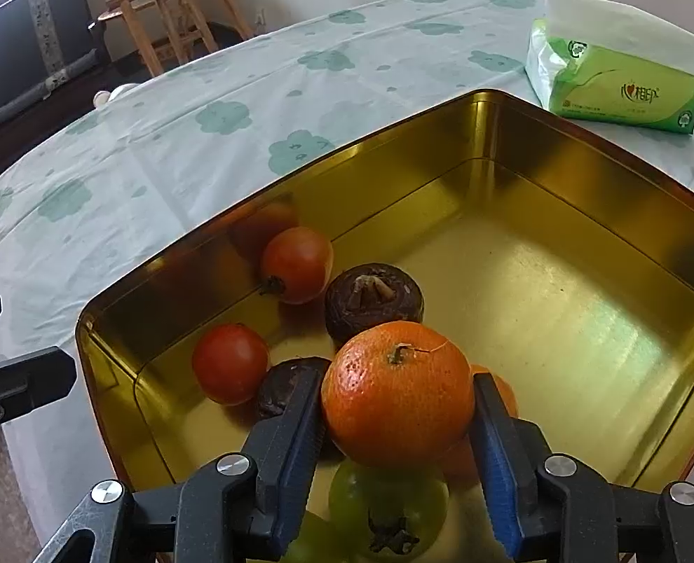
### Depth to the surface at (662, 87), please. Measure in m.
0.228

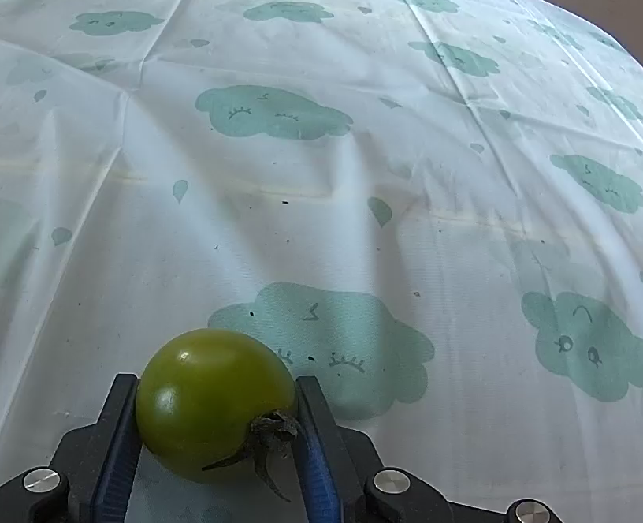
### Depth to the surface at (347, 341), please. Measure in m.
0.143

